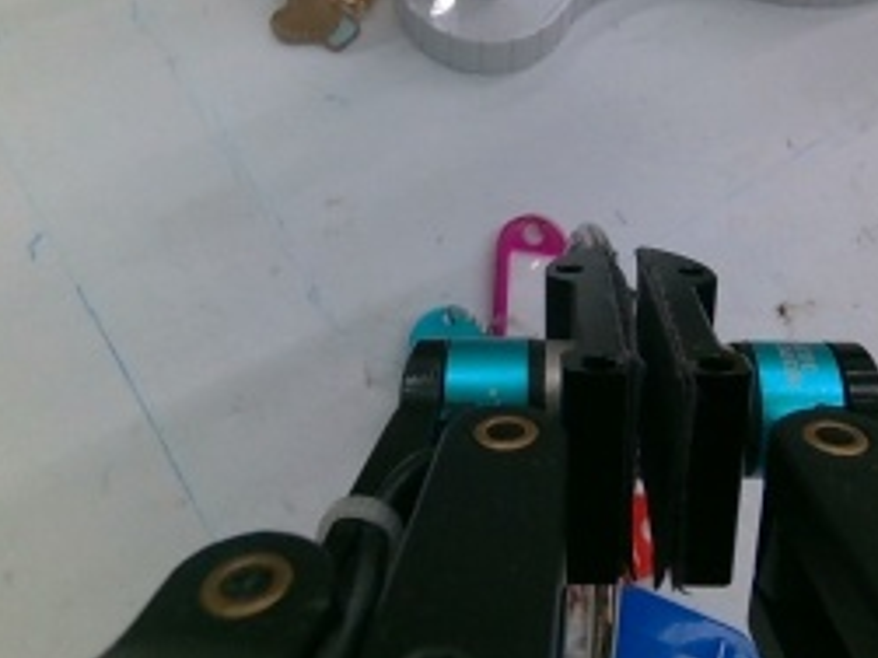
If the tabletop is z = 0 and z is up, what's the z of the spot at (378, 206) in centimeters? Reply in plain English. Its height is 0.0 cm.
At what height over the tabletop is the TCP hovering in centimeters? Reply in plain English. The tips are 10.6 cm up.
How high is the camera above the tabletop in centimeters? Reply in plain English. The camera is at 21.4 cm.
